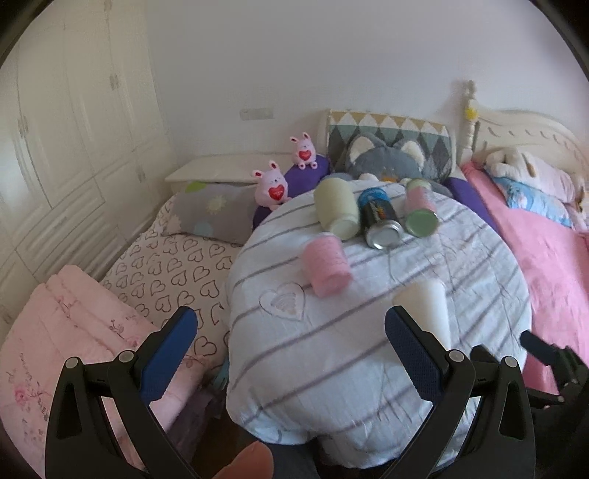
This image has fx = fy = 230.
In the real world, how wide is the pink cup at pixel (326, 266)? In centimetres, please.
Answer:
Probably around 6.0 cm.
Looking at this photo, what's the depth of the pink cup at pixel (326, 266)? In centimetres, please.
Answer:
Estimated at 28.9 cm.
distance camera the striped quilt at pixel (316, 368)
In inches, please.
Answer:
It's 9.2 in away.
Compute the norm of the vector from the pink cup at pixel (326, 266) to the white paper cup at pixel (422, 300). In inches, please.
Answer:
Around 5.1 in, point to point.
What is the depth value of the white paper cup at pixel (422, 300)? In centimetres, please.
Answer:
21.8 cm from the camera.
